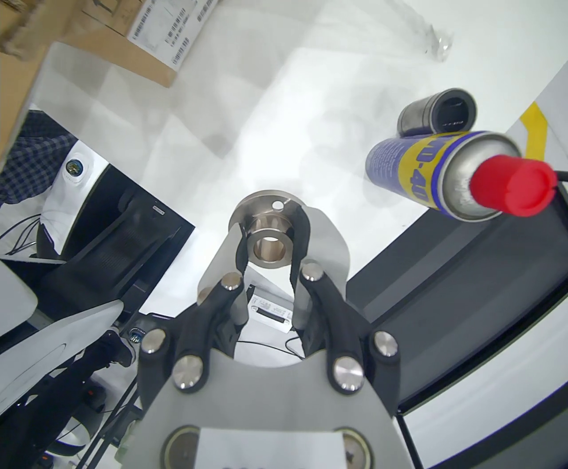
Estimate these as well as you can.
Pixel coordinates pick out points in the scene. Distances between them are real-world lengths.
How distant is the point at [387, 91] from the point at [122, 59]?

0.300 meters

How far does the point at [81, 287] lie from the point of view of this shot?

0.557 meters

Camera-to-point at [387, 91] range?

0.262 meters

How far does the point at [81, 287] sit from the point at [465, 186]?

0.812 meters

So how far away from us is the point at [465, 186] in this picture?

0.135 meters

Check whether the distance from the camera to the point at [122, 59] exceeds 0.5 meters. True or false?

false

